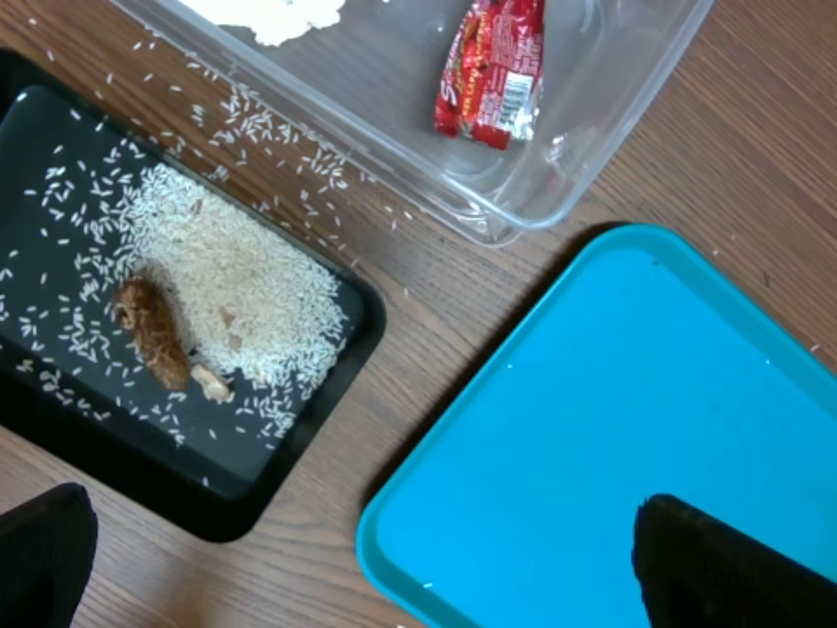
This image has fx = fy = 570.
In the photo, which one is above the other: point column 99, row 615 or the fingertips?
the fingertips
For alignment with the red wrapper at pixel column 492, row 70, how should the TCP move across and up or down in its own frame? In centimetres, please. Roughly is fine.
7 cm to the right / 6 cm up
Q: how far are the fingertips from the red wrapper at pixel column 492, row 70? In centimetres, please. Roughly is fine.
29 cm
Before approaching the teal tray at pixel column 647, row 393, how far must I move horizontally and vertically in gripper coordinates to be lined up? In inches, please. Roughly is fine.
7 in to the right / 6 in down
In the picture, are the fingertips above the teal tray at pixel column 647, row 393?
no
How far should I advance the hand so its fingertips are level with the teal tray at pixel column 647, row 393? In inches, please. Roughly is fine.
10 in
